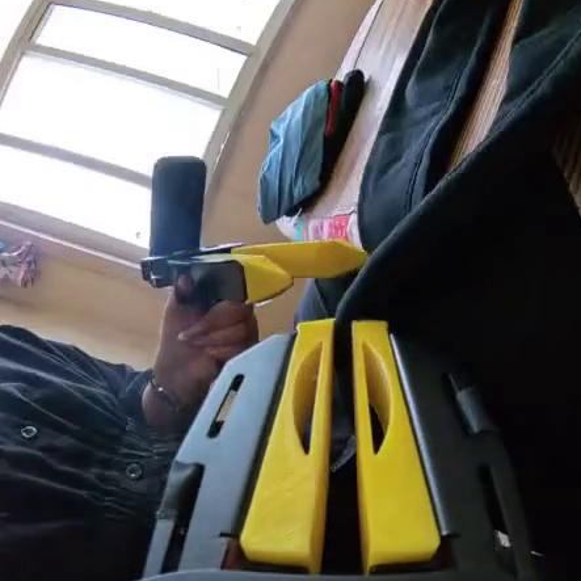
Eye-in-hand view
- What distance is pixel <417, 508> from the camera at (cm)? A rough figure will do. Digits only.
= 6
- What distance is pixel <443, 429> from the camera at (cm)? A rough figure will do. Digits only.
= 7
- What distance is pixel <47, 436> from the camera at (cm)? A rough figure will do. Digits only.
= 30
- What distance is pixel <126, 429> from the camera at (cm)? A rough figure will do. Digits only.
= 38
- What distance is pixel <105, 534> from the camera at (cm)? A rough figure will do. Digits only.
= 25
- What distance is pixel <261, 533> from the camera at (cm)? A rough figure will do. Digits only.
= 6
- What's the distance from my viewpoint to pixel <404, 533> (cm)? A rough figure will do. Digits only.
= 6
